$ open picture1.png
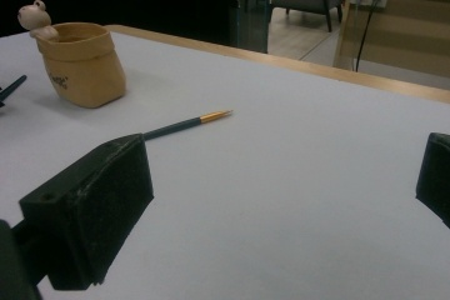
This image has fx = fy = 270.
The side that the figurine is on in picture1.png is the left.
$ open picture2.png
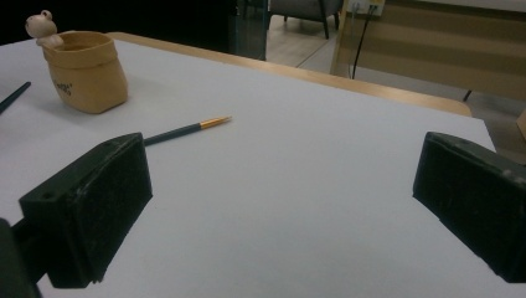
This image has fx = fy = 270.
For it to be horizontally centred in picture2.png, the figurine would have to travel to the right.
